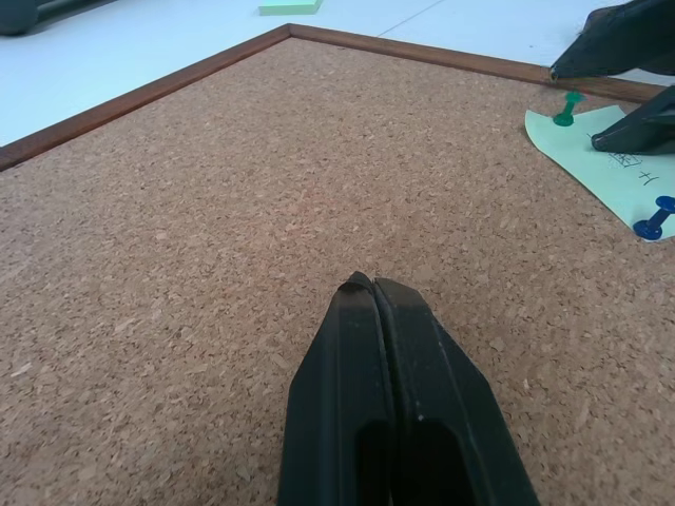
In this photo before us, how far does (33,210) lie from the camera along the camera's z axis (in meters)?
0.153

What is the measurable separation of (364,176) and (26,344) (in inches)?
4.57

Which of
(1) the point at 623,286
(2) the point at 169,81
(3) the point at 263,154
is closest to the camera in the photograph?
(1) the point at 623,286

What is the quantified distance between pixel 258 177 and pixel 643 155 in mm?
143

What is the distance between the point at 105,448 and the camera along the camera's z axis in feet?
0.290

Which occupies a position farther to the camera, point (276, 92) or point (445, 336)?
point (276, 92)

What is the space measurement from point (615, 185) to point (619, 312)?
0.058 m

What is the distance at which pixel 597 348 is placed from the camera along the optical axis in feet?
0.324

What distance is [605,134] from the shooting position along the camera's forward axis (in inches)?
5.99

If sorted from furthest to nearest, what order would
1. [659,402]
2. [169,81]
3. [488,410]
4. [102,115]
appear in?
[169,81] → [102,115] → [659,402] → [488,410]

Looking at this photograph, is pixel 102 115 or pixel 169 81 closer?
pixel 102 115

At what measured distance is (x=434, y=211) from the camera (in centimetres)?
13.8

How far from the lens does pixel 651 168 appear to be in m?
0.147

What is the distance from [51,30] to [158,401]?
1.394ft

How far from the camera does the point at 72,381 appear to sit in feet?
0.329

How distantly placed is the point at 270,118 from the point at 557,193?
126 mm

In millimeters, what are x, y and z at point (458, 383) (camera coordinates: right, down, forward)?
(19, 20, 65)

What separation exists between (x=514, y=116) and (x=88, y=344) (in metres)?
0.181

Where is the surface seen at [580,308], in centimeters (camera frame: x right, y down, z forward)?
(6.3, 1.4, 10.7)

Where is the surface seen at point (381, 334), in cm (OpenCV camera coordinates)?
(0.8, 1.4, 7.5)

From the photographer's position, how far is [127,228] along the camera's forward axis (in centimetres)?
14.2

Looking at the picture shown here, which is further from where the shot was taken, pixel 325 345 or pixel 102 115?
pixel 102 115

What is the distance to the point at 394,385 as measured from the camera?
6.4cm
